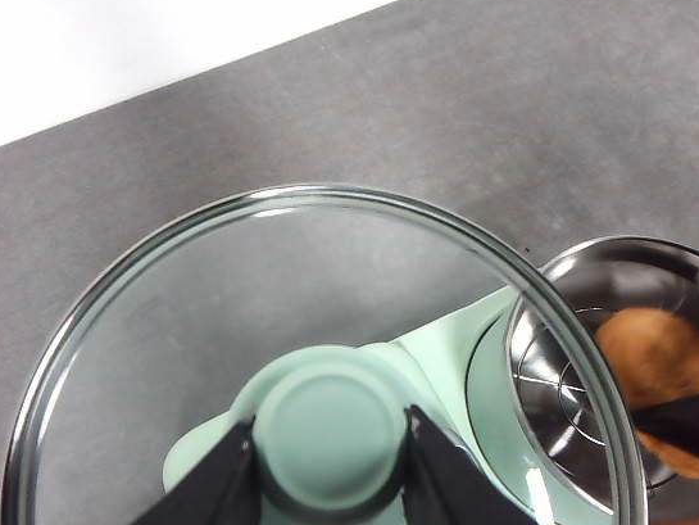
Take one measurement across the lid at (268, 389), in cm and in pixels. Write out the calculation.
Physical span ~ 15.7 cm
Edges: (28, 389), (616, 389)
Span in the image = 616 - 28 = 588 px
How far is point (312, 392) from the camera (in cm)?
11.0
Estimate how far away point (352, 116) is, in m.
0.526
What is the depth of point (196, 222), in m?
0.174
